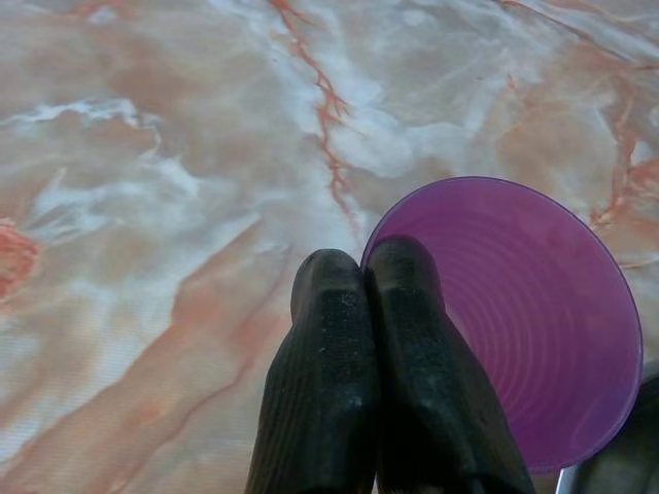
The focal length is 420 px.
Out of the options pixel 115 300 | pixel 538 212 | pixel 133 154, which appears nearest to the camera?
pixel 538 212

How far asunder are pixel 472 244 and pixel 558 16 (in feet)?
1.10

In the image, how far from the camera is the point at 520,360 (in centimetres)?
13.6

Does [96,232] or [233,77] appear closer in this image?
[96,232]

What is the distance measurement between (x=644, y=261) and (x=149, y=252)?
261 mm

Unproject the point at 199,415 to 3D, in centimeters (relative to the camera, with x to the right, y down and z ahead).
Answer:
(-5.2, 6.6, 16.2)

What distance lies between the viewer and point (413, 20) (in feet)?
1.08

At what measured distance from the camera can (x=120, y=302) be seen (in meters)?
0.18

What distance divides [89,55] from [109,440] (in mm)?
234

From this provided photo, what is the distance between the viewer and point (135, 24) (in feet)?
0.93

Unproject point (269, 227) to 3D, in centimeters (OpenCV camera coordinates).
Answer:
(-3.2, -1.0, 21.1)

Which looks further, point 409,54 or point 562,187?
point 409,54

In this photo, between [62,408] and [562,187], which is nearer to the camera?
[62,408]

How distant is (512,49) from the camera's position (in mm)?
322

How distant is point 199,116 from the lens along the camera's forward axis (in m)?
0.24

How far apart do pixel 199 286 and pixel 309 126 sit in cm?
12.0

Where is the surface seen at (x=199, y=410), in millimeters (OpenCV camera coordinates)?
(-52, 64, 163)

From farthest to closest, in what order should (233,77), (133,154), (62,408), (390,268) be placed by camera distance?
(233,77) > (133,154) > (62,408) > (390,268)

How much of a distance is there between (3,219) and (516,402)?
0.23m

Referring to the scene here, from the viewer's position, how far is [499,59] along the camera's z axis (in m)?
0.31

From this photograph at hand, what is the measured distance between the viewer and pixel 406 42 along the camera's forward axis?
31.0 centimetres

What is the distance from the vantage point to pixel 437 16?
0.33 meters

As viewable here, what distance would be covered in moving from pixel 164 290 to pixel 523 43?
0.33 m
